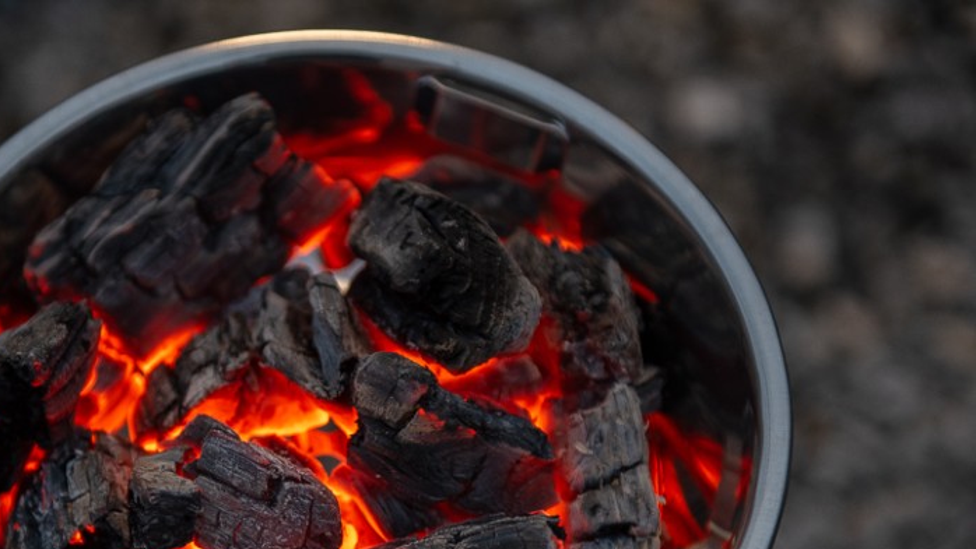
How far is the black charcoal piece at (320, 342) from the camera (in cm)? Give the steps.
Opposite edges: (318, 272), (318, 398)
Actual size ≈ 2.9 cm
Size in the image = 398 - 272 = 126 px
Focal length ≈ 3030 px
Depth = focal length × actual size / size in the image = 3030 × 2.9 / 126 = 69.7 cm
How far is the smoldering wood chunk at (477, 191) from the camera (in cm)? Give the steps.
Opposite edges: (433, 156), (534, 221)
Actual size ≈ 2.9 cm
Size in the image = √((534 - 433)² + (221 - 156)²) = 120 px
Depth = focal length × actual size / size in the image = 3030 × 2.9 / 120 = 73.2 cm
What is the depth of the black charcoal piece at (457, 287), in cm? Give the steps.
Opposite edges: (349, 227), (534, 331)
Actual size ≈ 4.8 cm
Size in the image = √((534 - 349)² + (331 - 227)²) = 212 px
Depth = focal length × actual size / size in the image = 3030 × 4.8 / 212 = 68.6 cm
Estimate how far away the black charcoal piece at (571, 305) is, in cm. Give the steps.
Opposite edges: (518, 231), (588, 403)
Actual size ≈ 4.3 cm
Size in the image = √((588 - 518)² + (403 - 231)²) = 186 px
Depth = focal length × actual size / size in the image = 3030 × 4.3 / 186 = 70.0 cm
